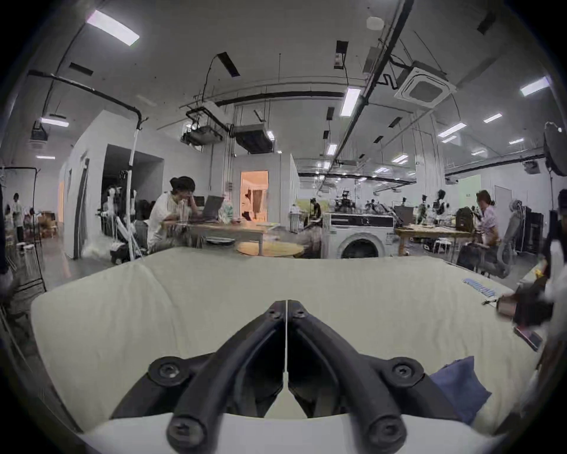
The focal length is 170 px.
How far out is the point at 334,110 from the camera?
19.146 feet

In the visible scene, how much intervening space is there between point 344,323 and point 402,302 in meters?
0.244

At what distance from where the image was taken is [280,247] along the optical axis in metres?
1.892

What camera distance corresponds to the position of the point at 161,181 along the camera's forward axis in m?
3.803

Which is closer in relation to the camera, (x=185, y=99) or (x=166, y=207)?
(x=166, y=207)

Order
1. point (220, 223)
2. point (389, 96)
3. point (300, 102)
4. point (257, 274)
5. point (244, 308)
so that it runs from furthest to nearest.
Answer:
point (300, 102) → point (389, 96) → point (220, 223) → point (257, 274) → point (244, 308)

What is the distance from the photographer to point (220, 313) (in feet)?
1.337

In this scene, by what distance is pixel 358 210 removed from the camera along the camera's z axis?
8.159 ft

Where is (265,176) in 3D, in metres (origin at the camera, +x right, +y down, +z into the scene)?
(-0.730, -2.023, 6.455)

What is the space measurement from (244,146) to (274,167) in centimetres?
139.8

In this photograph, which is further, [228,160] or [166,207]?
[228,160]

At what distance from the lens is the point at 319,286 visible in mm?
617

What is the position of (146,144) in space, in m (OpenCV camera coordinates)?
(-3.563, -2.152, 3.030)

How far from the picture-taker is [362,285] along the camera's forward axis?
60.9cm

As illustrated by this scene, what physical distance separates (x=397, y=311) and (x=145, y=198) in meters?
5.878

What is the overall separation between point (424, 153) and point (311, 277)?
7.161 m

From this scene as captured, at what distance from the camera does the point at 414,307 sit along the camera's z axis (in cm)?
39.4

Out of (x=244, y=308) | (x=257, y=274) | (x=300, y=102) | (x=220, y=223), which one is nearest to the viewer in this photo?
(x=244, y=308)

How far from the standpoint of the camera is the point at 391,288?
549 millimetres

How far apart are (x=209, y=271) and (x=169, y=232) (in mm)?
1007

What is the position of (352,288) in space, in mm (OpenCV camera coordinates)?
(264, 235, 586)

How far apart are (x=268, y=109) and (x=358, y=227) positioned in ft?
22.294
